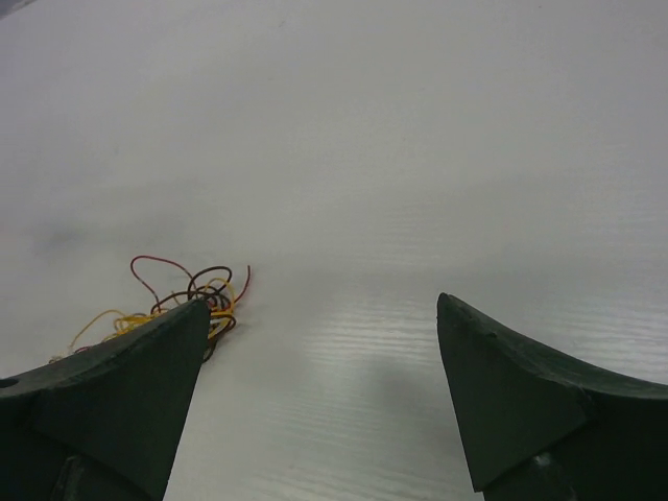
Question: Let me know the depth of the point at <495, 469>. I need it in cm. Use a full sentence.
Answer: Measured from the camera, the point at <495, 469> is 9.6 centimeters away.

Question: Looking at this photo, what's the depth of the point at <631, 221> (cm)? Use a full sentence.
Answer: The camera sees the point at <631, 221> at a depth of 17.6 centimeters.

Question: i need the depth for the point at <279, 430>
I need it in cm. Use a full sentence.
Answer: The point at <279, 430> sits 22.2 centimeters from the camera.

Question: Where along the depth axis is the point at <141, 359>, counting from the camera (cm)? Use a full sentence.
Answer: Measured from the camera, the point at <141, 359> is 9.8 centimeters away.

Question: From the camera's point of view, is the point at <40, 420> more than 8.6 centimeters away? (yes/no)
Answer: no

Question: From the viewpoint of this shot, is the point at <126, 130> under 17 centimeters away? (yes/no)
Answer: no

